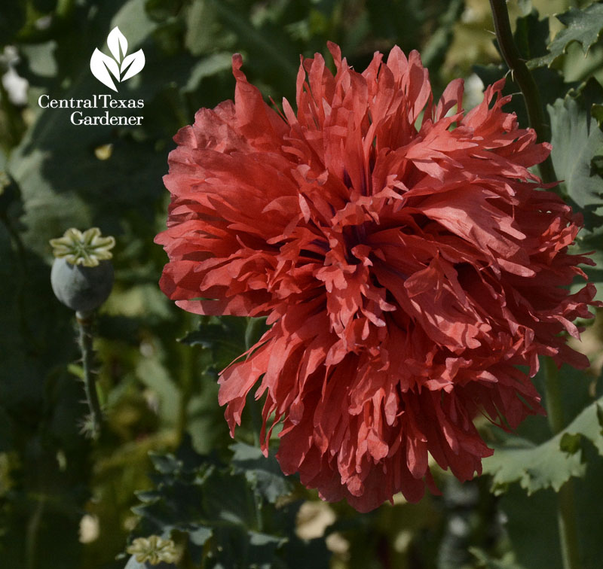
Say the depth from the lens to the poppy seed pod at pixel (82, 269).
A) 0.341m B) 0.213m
A) 0.341m
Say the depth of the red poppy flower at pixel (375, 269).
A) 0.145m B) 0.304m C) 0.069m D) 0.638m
B) 0.304m
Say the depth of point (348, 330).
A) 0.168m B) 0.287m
B) 0.287m
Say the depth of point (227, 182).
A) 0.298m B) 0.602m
A) 0.298m
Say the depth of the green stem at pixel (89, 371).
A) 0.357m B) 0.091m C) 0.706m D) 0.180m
A) 0.357m
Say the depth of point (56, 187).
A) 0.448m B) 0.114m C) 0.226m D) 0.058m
A) 0.448m
